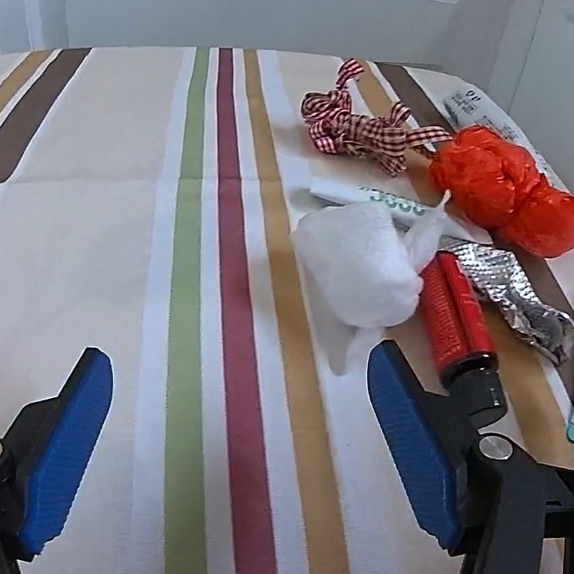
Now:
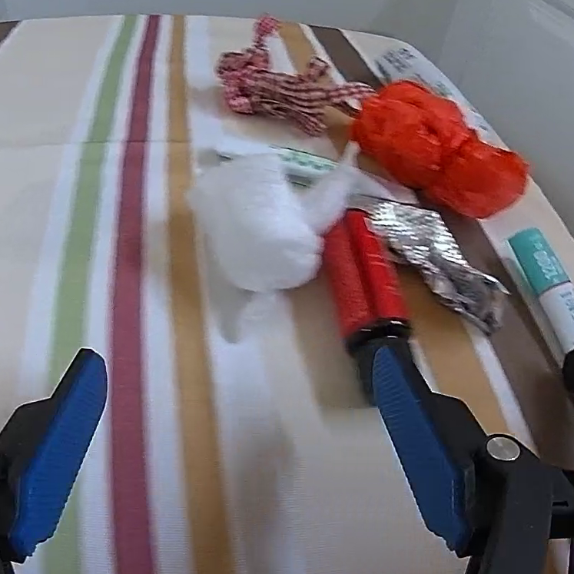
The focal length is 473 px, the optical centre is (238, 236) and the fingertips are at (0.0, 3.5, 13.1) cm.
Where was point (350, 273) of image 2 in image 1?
[445, 311]
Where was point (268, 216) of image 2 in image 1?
[379, 259]
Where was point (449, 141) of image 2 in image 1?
[523, 185]
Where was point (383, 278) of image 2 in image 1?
[473, 316]
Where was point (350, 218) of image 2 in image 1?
[442, 260]
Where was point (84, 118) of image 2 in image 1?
[173, 153]
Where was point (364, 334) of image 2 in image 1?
[458, 367]
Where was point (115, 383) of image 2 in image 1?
[229, 412]
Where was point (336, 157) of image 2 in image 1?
[417, 199]
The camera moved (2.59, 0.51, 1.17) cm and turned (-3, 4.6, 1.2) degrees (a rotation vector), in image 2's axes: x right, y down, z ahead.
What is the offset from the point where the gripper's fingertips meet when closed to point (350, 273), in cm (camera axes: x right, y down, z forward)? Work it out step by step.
Same point in image 1: (445, 311)
Lens distortion: too large to triangulate
Depth ≈ 15.6 cm
Right of the camera = (x − centre x) × depth / focal length = (350 − 238) × 15.6 / 473 = 3.7 cm
Down from the camera = (y − centre y) × depth / focal length = (273 − 236) × 15.6 / 473 = 1.2 cm
From the fingertips = (right, down, depth) − fingertips = (3.7, 1.2, 15.6) − (0.0, 3.5, 13.1) = (3.7, -2.3, 2.5) cm
Between the fingers? no
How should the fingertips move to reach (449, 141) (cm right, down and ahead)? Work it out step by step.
Same point in image 1: (523, 185)
Lens distortion: too large to triangulate
Depth ≈ 19.0 cm
Right of the camera ≈ 9.3 cm
Down from the camera ≈ -4.2 cm
From the fingertips = (right, down, depth) − fingertips = (9.3, -4.2, 19.0) − (0.0, 3.5, 13.1) = (9.3, -7.7, 5.9) cm
Between the fingers? no
